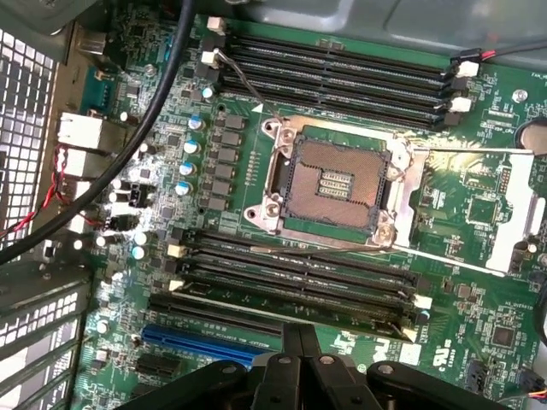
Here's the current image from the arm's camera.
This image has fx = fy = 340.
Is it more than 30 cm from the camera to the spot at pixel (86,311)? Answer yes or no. no
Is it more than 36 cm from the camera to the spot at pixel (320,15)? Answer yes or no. no
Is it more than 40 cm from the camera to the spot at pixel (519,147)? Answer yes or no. no
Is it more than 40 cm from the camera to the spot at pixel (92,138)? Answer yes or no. no
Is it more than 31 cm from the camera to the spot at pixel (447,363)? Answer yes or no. no
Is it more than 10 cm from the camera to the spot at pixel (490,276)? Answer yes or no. yes
